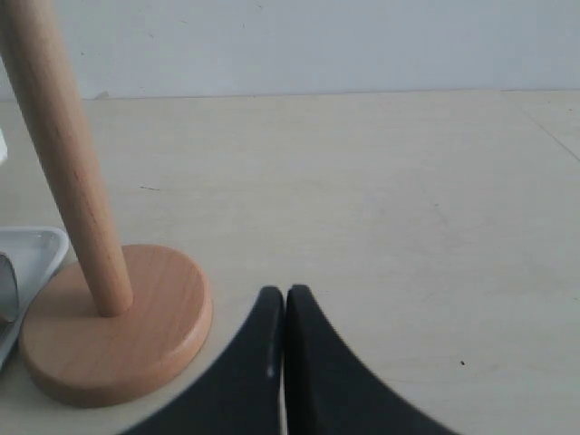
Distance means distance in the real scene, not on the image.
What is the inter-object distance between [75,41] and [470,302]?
590 millimetres

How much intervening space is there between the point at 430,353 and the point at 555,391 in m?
0.077

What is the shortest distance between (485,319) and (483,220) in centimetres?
12.4

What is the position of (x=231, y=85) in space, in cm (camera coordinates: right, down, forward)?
(-8.5, -16.9, 66.6)

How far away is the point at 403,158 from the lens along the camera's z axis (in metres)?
0.522

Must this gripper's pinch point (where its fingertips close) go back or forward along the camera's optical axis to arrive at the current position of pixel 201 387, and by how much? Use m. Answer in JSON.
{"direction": "back", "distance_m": 0.049}

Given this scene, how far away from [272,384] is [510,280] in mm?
343

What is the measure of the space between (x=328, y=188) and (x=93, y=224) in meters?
0.262

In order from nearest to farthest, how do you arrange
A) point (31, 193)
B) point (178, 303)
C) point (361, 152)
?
point (178, 303) → point (31, 193) → point (361, 152)

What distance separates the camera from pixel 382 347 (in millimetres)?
312

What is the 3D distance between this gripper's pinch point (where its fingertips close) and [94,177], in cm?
17.7

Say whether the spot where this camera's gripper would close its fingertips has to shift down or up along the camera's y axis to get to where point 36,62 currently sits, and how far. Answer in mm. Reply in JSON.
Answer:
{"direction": "up", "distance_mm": 93}

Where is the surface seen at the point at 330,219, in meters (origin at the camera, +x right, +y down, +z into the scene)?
(0.040, 0.020, 0.429)

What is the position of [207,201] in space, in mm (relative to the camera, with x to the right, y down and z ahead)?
(-82, 2, 456)

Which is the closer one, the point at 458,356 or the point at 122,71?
the point at 458,356

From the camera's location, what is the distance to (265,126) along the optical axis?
1.949 feet

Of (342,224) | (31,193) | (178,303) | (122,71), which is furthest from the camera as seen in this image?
(122,71)

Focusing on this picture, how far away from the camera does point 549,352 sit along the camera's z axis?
30.7 cm

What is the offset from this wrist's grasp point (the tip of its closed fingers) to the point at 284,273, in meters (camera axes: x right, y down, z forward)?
(-0.003, 0.030, 0.251)

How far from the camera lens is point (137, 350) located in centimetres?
29.1

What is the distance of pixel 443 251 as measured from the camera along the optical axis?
39.1cm

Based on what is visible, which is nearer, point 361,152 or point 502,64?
point 361,152

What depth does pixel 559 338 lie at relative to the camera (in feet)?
1.037

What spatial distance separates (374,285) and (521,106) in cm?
42.9

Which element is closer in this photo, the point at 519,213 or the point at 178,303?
the point at 178,303

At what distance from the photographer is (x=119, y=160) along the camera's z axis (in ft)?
1.726

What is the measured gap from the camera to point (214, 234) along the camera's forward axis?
16.27 inches
